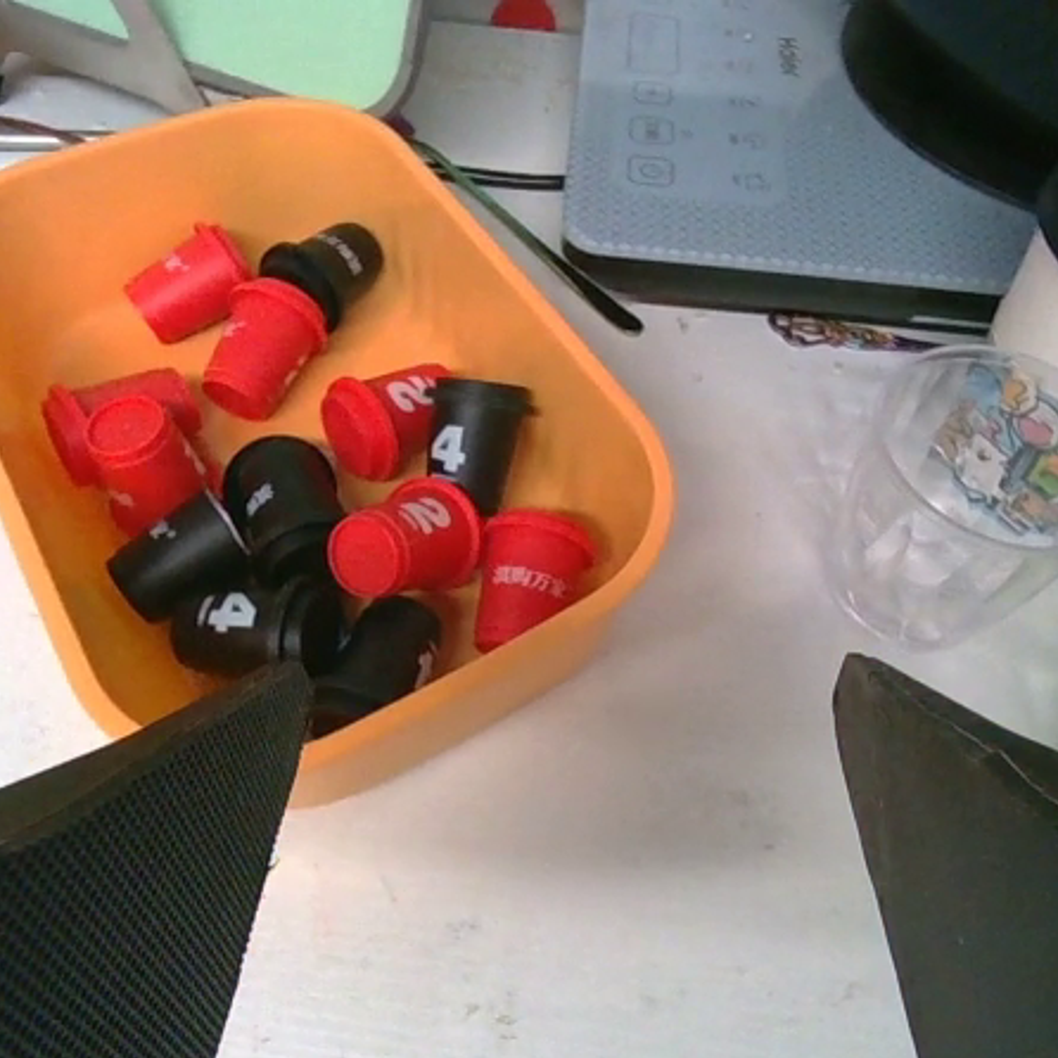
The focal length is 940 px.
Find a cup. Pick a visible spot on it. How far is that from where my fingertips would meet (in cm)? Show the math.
Where the fingertips would meet: pixel (536, 688), depth ≈ 14.9 cm
Cup: pixel (995, 468), depth ≈ 30.6 cm
Ahead = object depth − fingertip depth = 30.6 − 14.9 = 15.7 cm
Right of the fingertips ≈ 14.6 cm
Down from the fingertips ≈ -5.3 cm
Total distance = √(ahead² + right² + down²) = √(15.7² + 14.6² + (-5.3)²) = 22.1 cm
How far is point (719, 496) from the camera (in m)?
0.337
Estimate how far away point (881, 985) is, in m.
0.252
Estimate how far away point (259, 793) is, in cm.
13.0
